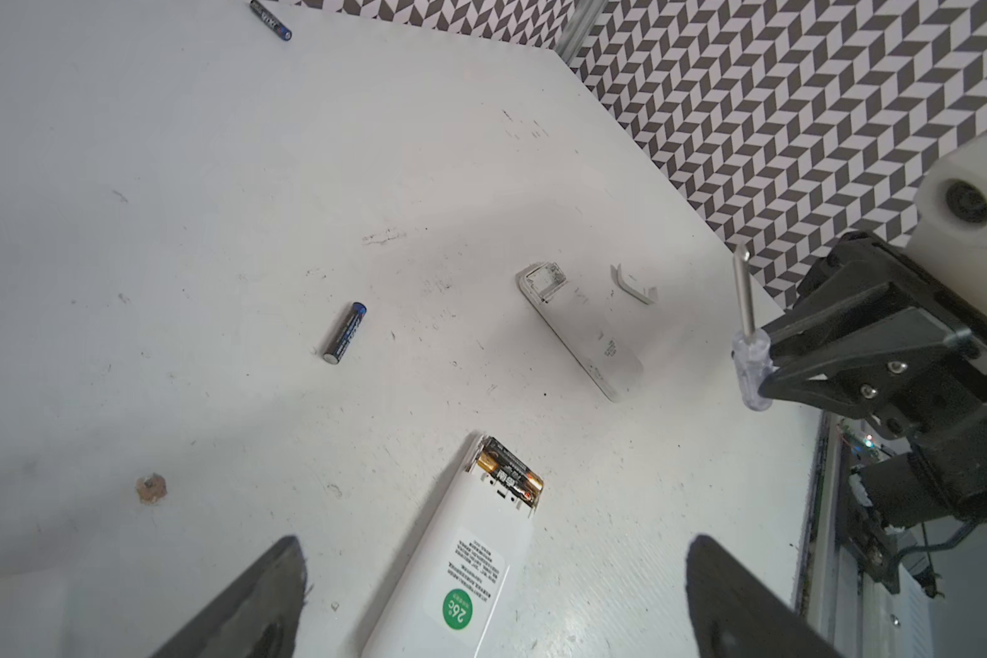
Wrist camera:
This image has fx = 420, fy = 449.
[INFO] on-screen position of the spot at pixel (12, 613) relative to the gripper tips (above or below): below
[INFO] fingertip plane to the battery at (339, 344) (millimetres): 162
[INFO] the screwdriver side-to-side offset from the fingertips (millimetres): 135 to the right
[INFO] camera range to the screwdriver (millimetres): 217
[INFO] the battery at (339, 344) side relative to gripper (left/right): left
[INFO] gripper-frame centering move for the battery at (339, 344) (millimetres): 88 to the left / 43 down
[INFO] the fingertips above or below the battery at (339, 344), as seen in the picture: below
